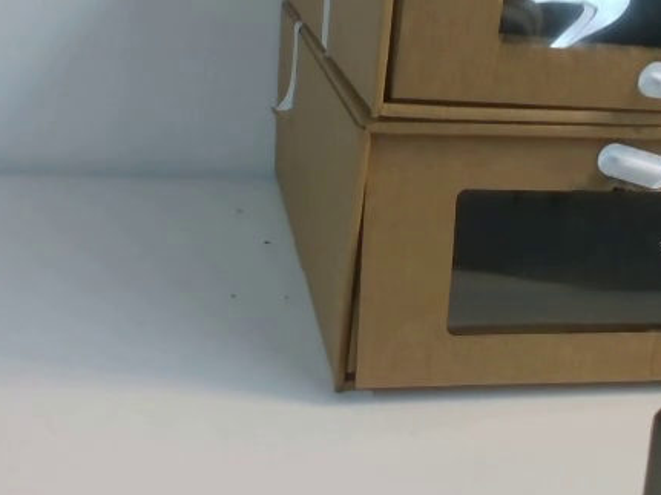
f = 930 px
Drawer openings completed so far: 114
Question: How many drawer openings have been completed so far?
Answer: So far, 114 drawer openings have been completed.

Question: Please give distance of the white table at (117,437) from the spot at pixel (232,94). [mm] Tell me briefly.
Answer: About 325 millimeters.

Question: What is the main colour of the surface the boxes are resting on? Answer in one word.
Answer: White

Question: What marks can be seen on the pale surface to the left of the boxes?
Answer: A few small dark specks

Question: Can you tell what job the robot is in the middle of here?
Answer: Unclear; perhaps approaching the cardboard boxes

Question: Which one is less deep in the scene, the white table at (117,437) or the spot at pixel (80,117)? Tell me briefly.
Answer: The white table at (117,437) is in front.

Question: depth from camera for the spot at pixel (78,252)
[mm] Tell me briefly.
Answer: Maybe 551 millimeters.

